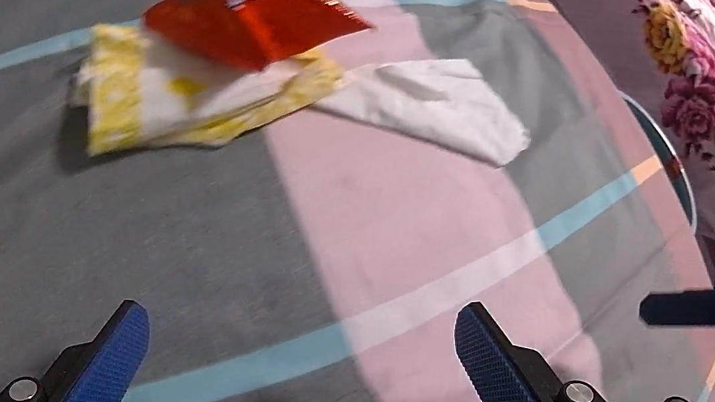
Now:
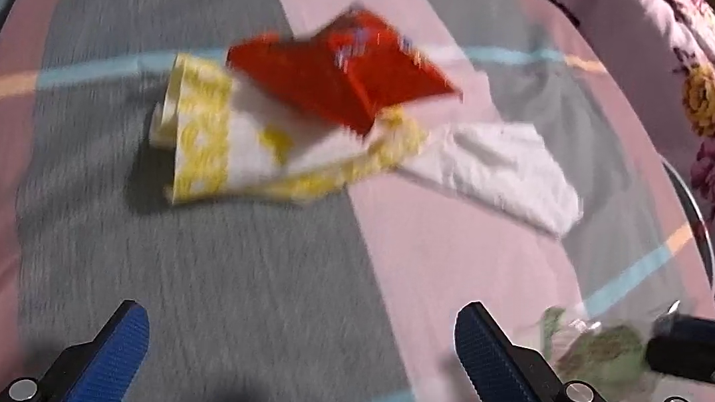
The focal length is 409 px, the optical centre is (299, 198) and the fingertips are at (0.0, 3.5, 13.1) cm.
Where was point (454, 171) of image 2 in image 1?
[377, 105]
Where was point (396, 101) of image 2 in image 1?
[305, 41]
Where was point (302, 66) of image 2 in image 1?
[204, 16]
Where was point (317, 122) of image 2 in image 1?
[227, 68]
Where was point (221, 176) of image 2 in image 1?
[134, 126]
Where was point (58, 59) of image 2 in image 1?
out of view
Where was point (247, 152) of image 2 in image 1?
[158, 102]
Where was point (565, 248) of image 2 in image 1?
[510, 177]
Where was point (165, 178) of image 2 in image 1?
[90, 137]
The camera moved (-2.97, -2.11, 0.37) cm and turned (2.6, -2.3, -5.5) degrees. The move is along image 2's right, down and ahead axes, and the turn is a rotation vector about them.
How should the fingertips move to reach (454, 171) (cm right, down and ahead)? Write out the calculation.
In image 1: (377, 105)
Lens distortion: too large to triangulate
Depth ≈ 21.4 cm
Right of the camera ≈ 8.6 cm
Down from the camera ≈ -1.5 cm
From the fingertips = (right, down, depth) − fingertips = (8.6, -1.5, 21.4) − (0.0, 3.5, 13.1) = (8.6, -5.0, 8.3) cm
Between the fingers? no
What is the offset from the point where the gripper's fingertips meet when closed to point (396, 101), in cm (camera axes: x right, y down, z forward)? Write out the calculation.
In image 1: (305, 41)
Lens distortion: small
Corrected for the turn = (305, 41) rotated by (-2.6, 2.3, 5.5) degrees = (335, 64)
Parallax in x = 335 − 396 = -61 px
Pixels from centre = 335 − 299 = 36 px
Depth = (focal length × move right − pixels from centre × move ahead) ÷ parallax = (409 × (-2.97) − 36 × 0.37) ÷ (-61) = (-1214.73 − 13.32) ÷ (-61) = -1228.05 ÷ (-61) = 20.1 cm
Right of the camera ≈ 5.0 cm
Down from the camera ≈ -4.9 cm
From the fingertips = (right, down, depth) − fingertips = (5.0, -4.9, 20.1) − (0.0, 3.5, 13.1) = (5.0, -8.4, 7.0) cm
Between the fingers? no
